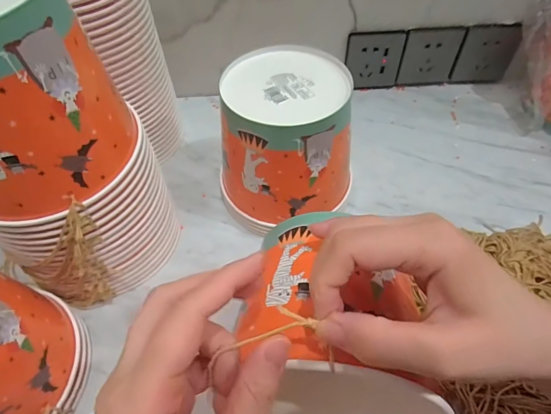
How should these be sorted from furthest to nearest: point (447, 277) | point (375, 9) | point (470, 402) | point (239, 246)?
point (375, 9) > point (239, 246) > point (470, 402) > point (447, 277)

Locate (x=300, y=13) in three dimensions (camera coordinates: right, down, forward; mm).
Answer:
(35, -267, 513)

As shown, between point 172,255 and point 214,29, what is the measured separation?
12.36 inches

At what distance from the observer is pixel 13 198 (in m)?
0.268

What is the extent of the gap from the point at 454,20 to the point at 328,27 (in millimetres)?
181

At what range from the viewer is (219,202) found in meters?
0.474

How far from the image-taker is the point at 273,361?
17.5 centimetres

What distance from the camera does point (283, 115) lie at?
34.5 cm

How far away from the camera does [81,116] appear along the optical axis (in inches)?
10.45

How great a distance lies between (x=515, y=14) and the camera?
1.706ft

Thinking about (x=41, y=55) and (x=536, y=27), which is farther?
(x=536, y=27)

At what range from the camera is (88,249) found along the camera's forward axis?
328mm

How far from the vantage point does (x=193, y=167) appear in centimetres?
51.4

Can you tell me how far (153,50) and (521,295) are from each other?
0.439 meters

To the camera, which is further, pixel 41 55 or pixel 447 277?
pixel 41 55

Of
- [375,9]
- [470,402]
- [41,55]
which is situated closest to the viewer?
[41,55]

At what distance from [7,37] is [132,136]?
0.125m

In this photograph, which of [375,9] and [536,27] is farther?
[375,9]

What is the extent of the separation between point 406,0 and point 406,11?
1.4 centimetres

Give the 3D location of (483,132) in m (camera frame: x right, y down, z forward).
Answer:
(0.305, -0.108, 0.545)

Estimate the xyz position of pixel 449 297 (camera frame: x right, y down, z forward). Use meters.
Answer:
(0.080, 0.042, 0.172)

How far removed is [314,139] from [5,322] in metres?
0.284

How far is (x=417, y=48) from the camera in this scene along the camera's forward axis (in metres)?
0.558
